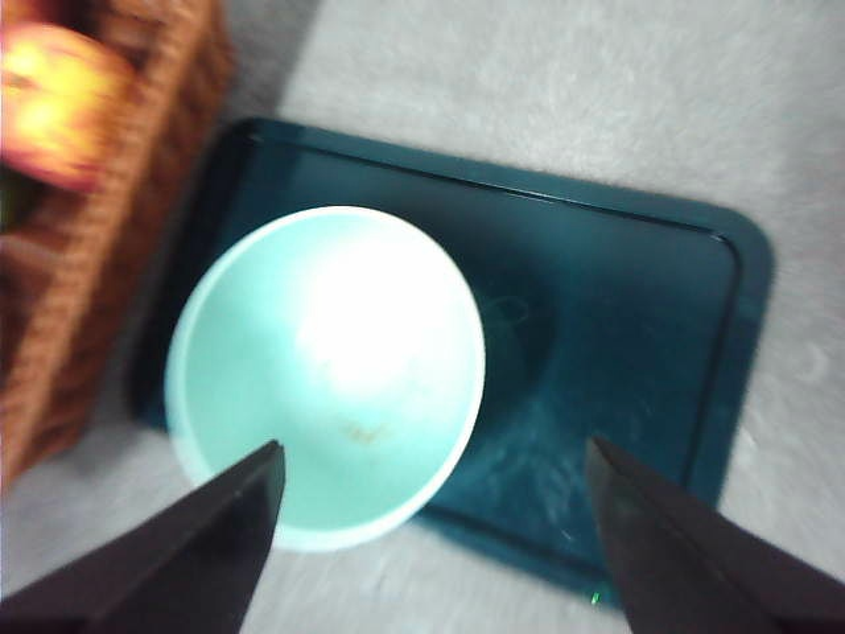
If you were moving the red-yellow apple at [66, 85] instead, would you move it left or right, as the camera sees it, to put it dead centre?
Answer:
Right
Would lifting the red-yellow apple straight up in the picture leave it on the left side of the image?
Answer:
Yes
